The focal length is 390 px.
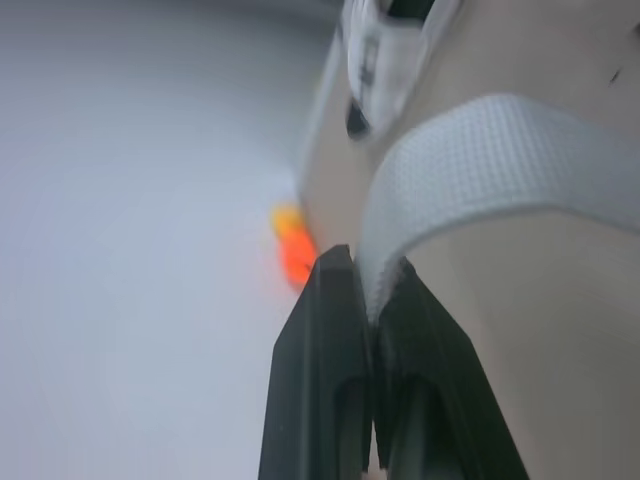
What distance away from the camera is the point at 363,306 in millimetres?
68

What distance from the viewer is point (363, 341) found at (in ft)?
0.204

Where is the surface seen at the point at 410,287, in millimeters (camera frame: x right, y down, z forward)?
(15, 8, 69)

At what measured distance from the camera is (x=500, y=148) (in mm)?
63

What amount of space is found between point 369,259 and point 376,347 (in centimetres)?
1.6

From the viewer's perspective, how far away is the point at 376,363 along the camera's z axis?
0.213ft

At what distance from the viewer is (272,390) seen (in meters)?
0.060

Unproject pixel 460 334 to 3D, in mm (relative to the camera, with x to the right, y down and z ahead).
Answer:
(22, 15, 64)

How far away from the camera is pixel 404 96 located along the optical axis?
38.1cm

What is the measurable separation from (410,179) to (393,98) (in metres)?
0.348

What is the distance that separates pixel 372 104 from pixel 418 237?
14.30 inches

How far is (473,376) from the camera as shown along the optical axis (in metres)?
0.061

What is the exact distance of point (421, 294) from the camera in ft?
0.225

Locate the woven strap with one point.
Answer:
(480, 170)
